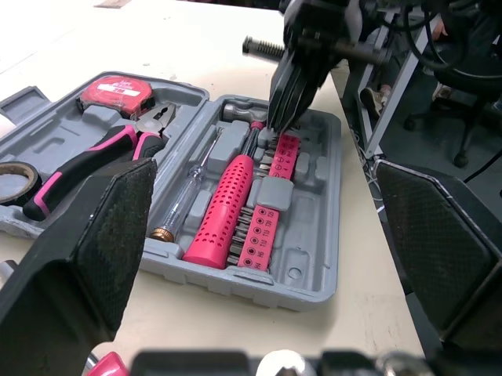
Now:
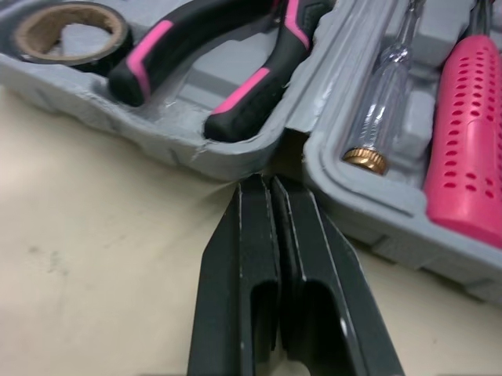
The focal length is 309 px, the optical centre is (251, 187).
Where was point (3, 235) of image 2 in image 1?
out of view
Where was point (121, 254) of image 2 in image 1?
hidden
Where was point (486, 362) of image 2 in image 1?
[234, 323]
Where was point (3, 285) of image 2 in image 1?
out of view
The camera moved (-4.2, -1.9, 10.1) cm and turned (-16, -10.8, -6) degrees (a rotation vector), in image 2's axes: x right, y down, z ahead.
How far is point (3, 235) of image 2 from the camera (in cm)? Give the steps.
Same point in image 1: out of view, so can't triangulate
Estimated depth ≈ 9.8 cm
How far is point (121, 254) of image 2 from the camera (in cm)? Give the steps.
Same point in image 1: hidden, so can't triangulate
Estimated depth ≈ 9.4 cm
